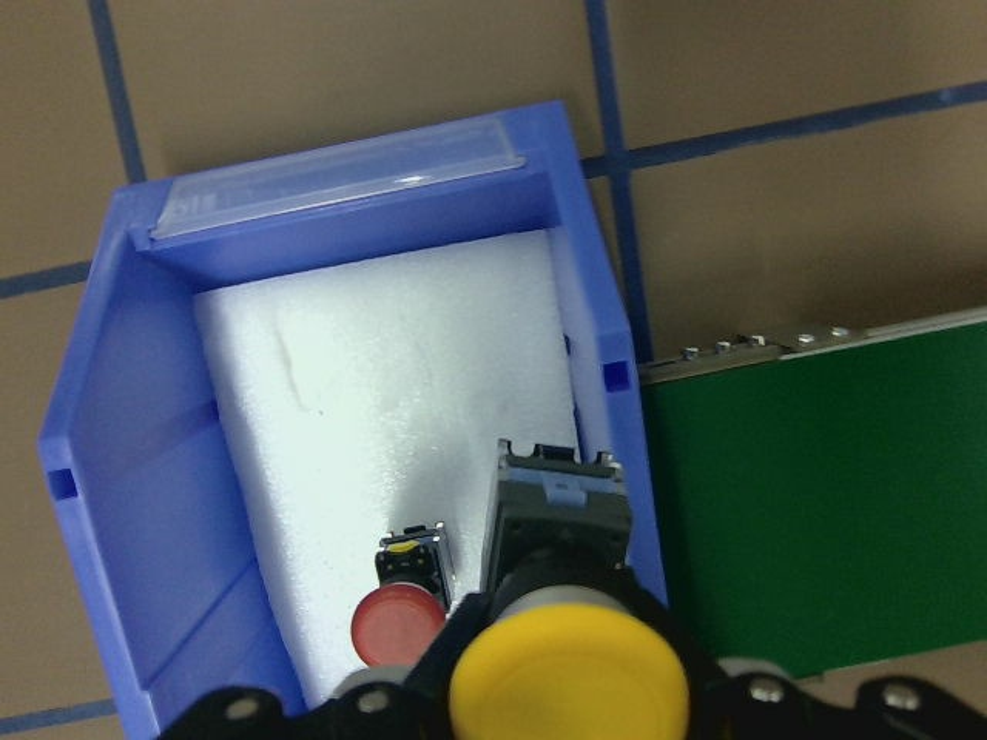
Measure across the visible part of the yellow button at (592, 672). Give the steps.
Actual size ≈ 3.8 cm
Edges: (454, 672), (683, 672)
Size in pixels = 683 - 454 = 229 px
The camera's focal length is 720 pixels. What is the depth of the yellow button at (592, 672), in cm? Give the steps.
Depth = focal length · actual size / size in pixels = 720 · 3.8 / 229 = 11.9 cm
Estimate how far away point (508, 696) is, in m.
0.12
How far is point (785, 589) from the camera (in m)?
0.32
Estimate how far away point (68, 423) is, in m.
0.24
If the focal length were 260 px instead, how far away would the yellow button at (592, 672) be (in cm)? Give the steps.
Depth = focal length · actual size / size in pixels = 260 · 3.8 / 229 = 4.3 cm
